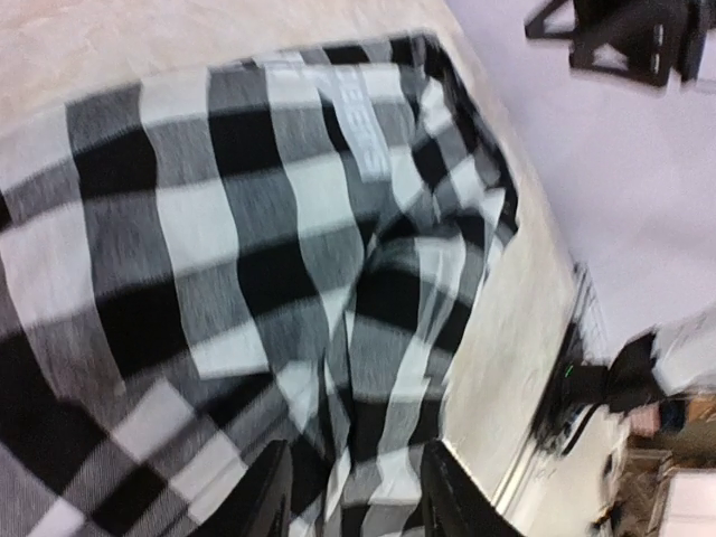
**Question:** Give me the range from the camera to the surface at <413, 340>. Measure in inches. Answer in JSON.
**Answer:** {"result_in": 8.7}

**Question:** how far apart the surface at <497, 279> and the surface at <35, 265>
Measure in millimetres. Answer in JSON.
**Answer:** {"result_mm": 360}

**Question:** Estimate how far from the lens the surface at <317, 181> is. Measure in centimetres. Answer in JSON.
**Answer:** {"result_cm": 20.4}

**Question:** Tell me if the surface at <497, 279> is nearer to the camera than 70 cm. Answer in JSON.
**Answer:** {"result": true}

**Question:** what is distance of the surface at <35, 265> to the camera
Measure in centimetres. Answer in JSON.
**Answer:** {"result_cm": 10.7}

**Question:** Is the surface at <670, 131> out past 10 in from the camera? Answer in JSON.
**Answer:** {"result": true}

